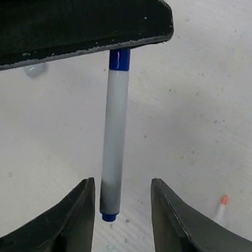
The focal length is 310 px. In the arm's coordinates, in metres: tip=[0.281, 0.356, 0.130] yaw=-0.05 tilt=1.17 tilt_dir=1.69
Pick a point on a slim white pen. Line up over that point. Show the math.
Slim white pen: pixel (116, 132)
Where the gripper would land: (121, 173)
Offset right in the image ≈ 0.007 m
Offset up in the image ≈ 0.014 m
Image right, in the arm's axes = (cos(yaw), sin(yaw)) = (cos(-0.05), sin(-0.05)) = (0.999, -0.050)
Image up, in the arm's axes = (-sin(yaw), cos(yaw)) = (0.050, 0.999)
Move = offset right * image right + offset up * image up = 0.007 * (0.999, -0.050) + 0.014 * (0.050, 0.999) = (0.008, 0.014) m
Goal = tip + move = (0.281, 0.356) + (0.008, 0.014) = (0.289, 0.370) m
Distance to move = sqrt(0.008^2 + 0.014^2) = 0.016 m
Lined up already (within 0.02 m)? 0.016 < 0.02, so yes
